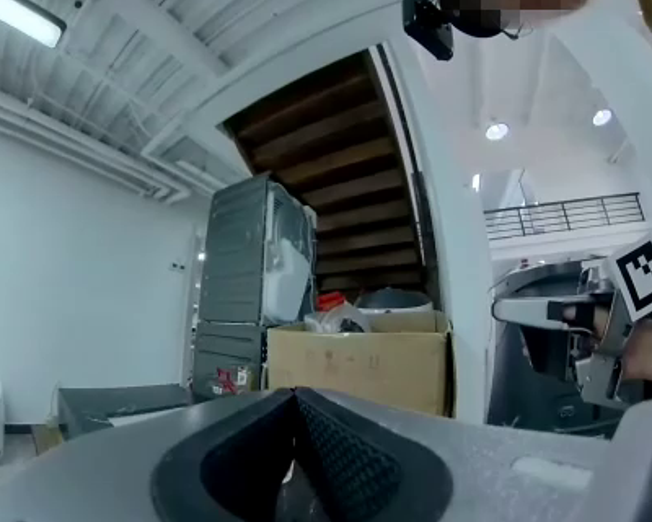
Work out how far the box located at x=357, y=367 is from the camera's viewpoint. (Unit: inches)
24.0 inches
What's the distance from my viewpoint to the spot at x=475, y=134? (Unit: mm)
4405 millimetres
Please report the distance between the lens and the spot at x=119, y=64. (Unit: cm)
115.1 centimetres
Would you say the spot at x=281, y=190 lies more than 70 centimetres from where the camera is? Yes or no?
yes
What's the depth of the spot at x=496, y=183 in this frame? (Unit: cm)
507.9 centimetres
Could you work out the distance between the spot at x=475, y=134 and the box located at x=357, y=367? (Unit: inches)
221.3 inches
